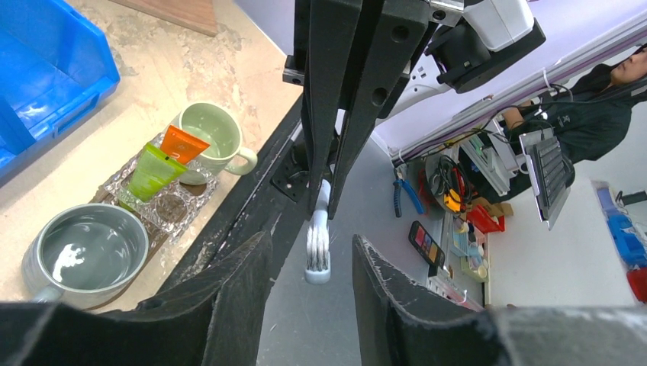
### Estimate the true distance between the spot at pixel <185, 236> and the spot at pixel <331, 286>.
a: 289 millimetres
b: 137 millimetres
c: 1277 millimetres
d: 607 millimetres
a: 289 millimetres

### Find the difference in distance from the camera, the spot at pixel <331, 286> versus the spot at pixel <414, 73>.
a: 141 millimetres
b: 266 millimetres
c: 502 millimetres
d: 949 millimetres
a: 141 millimetres

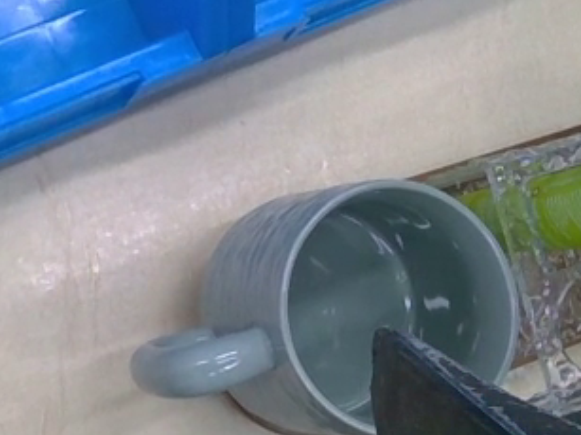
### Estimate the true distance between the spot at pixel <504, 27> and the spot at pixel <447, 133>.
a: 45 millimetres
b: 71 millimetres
b: 71 millimetres

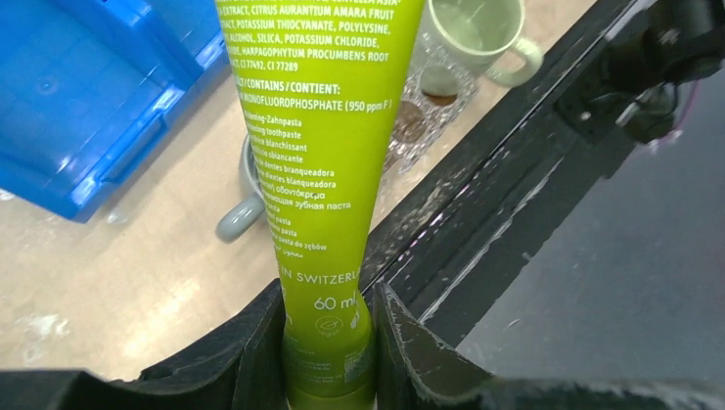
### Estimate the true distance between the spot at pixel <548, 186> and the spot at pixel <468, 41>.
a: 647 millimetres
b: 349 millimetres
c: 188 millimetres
c: 188 millimetres

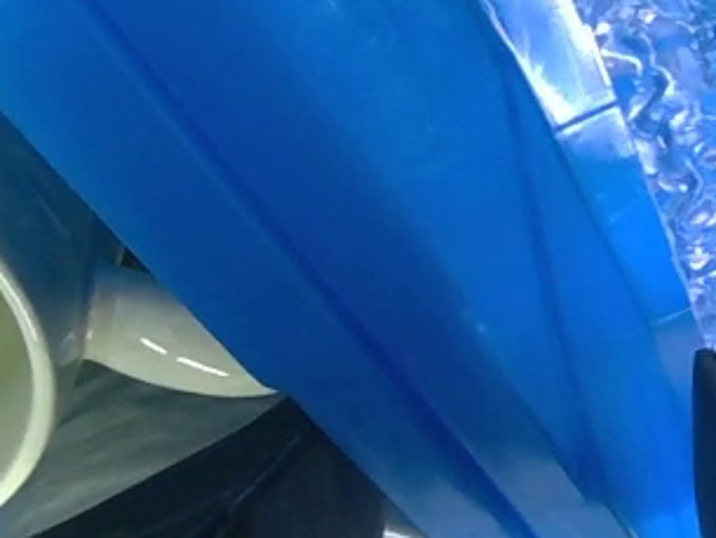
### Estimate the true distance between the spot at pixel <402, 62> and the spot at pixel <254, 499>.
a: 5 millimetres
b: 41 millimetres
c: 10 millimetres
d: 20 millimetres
b: 41 millimetres

